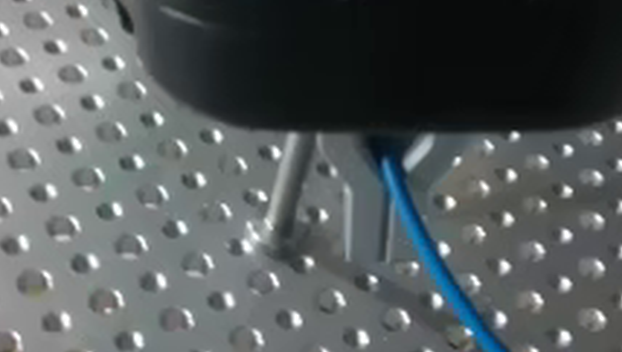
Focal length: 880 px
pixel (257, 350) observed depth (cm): 24
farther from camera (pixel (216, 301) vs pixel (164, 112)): pixel (164, 112)
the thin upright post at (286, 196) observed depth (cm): 25
